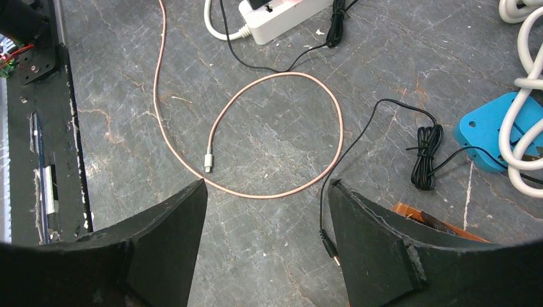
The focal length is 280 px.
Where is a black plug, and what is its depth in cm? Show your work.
Position in the image: (328, 244)
Edge pixels: (321, 230), (339, 266)
Span in the image = √((339 − 321)² + (266 − 230)²) = 40 px
Physical span ≈ 3.5 cm
Depth = focal length × physical span ÷ span in the image = 280 × 3.5 ÷ 40 = 24.5 cm
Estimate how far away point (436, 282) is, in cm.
5.5
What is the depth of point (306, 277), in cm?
25.8
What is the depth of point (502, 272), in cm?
4.3
